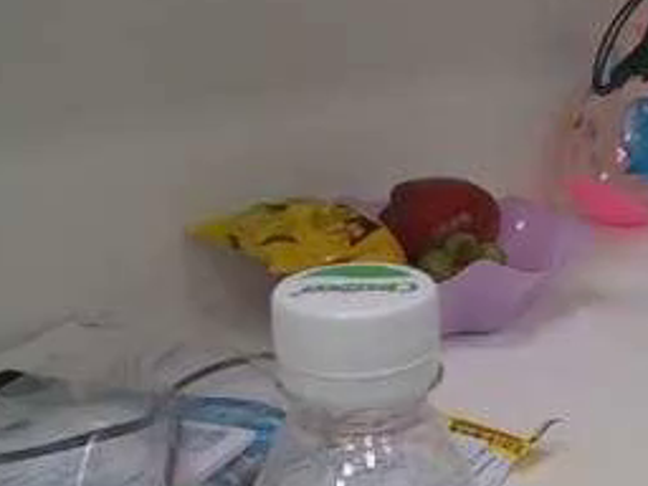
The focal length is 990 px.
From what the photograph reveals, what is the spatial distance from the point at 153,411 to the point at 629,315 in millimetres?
366

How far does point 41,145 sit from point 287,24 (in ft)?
0.662

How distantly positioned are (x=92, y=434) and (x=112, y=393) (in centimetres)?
7.4

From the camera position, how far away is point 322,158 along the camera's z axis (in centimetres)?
76.4

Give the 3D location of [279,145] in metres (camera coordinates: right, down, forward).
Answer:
(-0.032, -0.068, 0.737)

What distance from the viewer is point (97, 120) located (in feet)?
2.096

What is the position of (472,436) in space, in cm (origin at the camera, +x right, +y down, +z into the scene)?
(7.5, 9.8, 49.1)

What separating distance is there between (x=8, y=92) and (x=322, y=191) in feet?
0.834

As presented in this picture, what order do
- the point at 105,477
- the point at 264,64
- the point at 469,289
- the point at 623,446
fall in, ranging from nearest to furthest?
the point at 105,477 < the point at 623,446 < the point at 469,289 < the point at 264,64

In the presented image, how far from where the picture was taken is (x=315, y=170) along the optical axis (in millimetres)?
763

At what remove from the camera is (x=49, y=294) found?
0.635m

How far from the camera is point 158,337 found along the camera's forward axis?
0.592 m

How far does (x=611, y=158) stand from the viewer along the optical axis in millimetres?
862

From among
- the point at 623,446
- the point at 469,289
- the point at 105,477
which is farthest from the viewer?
the point at 469,289

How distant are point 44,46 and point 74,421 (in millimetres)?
260

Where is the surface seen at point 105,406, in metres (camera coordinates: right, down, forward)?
(-0.104, 0.078, 0.468)

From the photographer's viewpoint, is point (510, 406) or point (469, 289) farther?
point (469, 289)

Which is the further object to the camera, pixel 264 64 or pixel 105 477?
pixel 264 64

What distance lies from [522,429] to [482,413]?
26 mm

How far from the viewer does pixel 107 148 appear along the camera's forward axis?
25.44 inches

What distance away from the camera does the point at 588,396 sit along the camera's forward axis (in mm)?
552

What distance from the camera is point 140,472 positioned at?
1.320 ft

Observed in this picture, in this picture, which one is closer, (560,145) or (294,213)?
(294,213)
